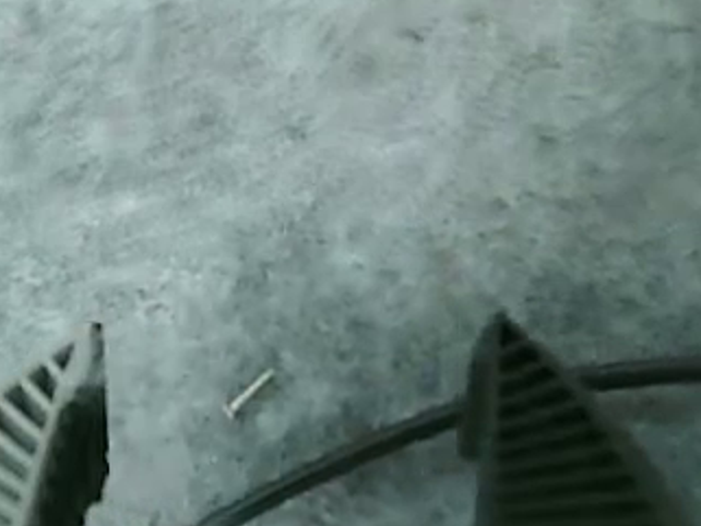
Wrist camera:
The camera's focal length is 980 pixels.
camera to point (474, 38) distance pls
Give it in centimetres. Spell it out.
fifteen centimetres

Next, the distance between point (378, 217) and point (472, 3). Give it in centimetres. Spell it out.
three centimetres

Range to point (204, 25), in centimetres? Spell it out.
fifteen centimetres

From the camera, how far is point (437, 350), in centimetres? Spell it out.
fourteen centimetres

